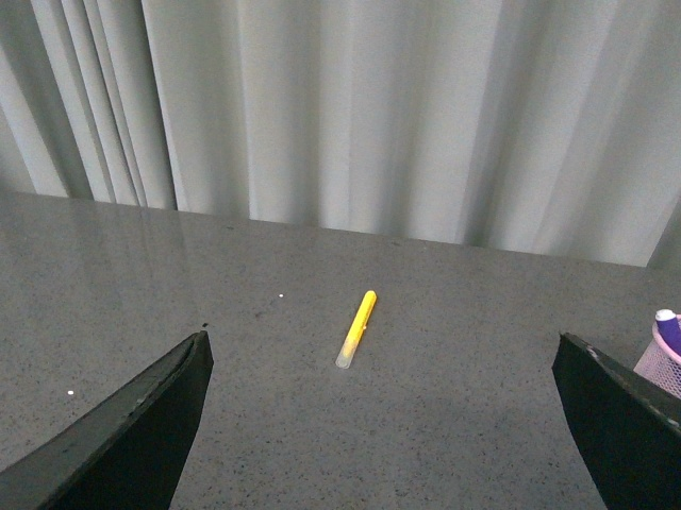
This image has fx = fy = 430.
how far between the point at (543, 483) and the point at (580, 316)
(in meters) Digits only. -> 0.272
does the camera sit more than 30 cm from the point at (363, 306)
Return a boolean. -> true
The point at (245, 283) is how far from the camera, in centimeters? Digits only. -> 58.0
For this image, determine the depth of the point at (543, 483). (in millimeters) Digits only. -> 348
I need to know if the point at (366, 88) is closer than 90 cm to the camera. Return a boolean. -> true
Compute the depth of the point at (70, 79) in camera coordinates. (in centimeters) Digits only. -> 65.2
